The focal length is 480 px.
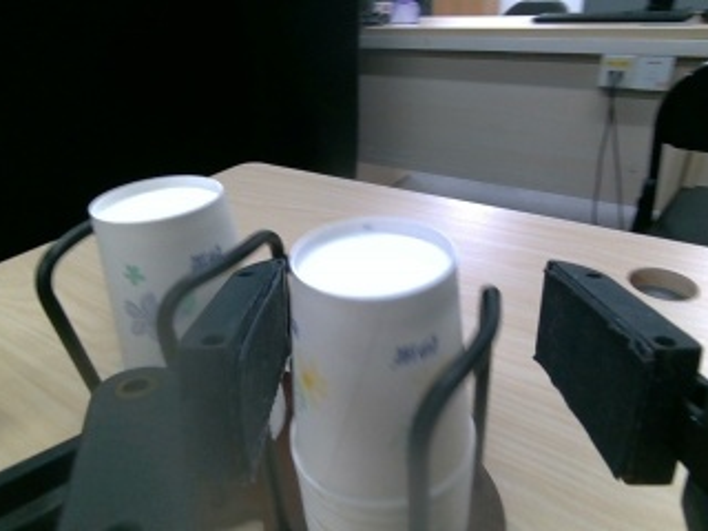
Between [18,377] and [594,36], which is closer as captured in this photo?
[18,377]

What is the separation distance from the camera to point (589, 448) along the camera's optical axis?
248 millimetres

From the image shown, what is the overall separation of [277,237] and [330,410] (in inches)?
3.47

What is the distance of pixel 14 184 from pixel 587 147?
1415 mm

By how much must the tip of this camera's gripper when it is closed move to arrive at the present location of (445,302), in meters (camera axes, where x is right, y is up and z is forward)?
(0.015, -0.003, 0.033)

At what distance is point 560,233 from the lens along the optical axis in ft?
1.498

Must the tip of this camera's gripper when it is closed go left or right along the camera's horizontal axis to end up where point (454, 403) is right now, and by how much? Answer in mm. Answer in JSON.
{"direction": "right", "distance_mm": 21}

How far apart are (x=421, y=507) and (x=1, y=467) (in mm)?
253

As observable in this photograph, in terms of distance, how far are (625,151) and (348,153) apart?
0.813 meters

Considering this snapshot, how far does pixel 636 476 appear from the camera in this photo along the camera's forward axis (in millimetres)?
72

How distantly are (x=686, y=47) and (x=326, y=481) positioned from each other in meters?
1.431

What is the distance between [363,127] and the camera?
182.1cm

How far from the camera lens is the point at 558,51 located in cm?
132.6

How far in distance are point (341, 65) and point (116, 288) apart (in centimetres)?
132.4

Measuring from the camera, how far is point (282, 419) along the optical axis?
0.261 m

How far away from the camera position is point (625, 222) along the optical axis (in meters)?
1.427

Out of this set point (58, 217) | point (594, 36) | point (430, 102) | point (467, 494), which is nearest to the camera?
point (467, 494)

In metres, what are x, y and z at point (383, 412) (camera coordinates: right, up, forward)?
(0.009, -0.045, 0.147)

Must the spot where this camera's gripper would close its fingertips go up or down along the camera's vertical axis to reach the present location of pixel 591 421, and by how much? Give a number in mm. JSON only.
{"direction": "down", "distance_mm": 19}

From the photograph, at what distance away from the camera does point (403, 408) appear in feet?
0.481

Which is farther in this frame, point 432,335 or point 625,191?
point 625,191

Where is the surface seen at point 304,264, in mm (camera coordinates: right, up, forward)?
(-16, 0, 157)

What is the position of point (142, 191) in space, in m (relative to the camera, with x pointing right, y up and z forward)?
(-0.093, 0.033, 0.214)

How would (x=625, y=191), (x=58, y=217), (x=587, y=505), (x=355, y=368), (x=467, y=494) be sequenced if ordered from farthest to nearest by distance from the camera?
(x=625, y=191)
(x=58, y=217)
(x=587, y=505)
(x=467, y=494)
(x=355, y=368)

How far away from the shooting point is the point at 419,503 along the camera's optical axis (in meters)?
0.136

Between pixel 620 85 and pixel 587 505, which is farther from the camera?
pixel 620 85

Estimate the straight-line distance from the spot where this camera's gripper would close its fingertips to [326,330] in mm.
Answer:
39
